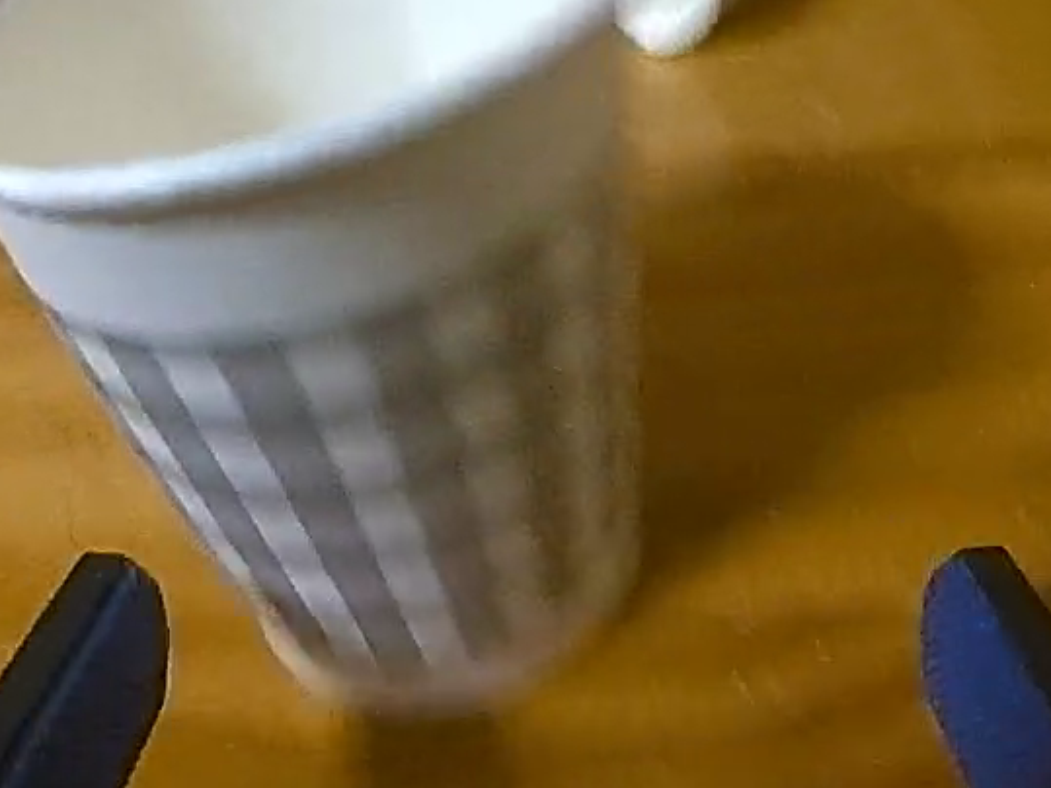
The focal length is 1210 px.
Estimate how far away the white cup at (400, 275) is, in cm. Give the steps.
Physical size ≈ 5.5 cm
Endpoints: (28, 285), (632, 270)
Size in pixels = sqrt((632 - 28)^2 + (285 - 270)^2) = 604 px
Depth = focal length * physical size / size in pixels = 1210 * 5.5 / 604 = 11.0 cm
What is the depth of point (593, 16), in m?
0.094
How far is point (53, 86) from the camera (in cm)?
11.9
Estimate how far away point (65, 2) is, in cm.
12.4
